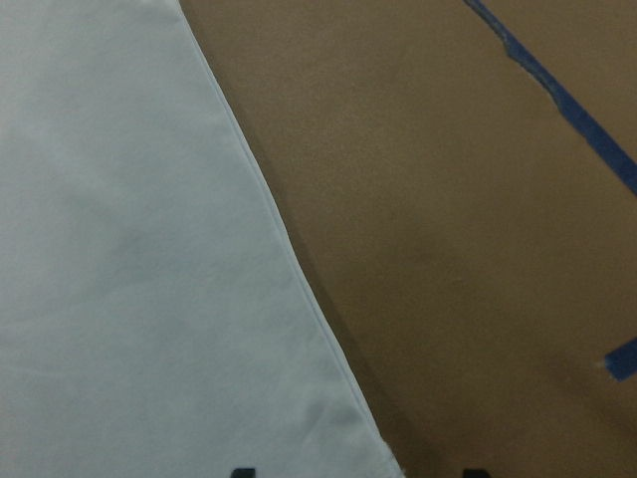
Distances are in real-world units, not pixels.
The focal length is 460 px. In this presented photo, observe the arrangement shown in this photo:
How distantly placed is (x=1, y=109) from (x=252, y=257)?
0.611ft

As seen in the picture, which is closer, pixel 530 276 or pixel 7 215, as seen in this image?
pixel 530 276

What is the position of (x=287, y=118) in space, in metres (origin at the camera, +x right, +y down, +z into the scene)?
(-0.017, -0.061, 0.237)

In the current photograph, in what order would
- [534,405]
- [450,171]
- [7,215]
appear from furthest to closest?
[7,215] > [450,171] > [534,405]

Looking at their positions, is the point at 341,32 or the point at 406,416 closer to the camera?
the point at 406,416

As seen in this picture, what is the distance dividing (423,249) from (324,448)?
90 mm

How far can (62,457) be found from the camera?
0.616ft

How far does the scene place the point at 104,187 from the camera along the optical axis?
236mm

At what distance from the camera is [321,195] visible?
217 millimetres

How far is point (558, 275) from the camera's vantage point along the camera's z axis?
0.613 feet

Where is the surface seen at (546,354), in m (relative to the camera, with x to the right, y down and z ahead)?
(0.087, 0.045, 0.177)

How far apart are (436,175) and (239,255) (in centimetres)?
9.8

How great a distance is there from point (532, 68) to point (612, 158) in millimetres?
59

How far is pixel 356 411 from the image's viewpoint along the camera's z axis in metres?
0.178

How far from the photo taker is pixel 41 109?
10.36 inches

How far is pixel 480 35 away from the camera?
0.781ft

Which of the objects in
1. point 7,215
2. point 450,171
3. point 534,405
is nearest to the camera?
point 534,405

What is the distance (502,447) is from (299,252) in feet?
0.363

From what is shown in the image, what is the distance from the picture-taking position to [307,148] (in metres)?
0.228

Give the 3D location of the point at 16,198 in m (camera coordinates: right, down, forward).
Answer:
(-0.159, -0.020, 0.241)

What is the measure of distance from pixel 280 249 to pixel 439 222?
7.2 centimetres

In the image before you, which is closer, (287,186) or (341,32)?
(287,186)

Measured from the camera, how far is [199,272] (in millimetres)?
210
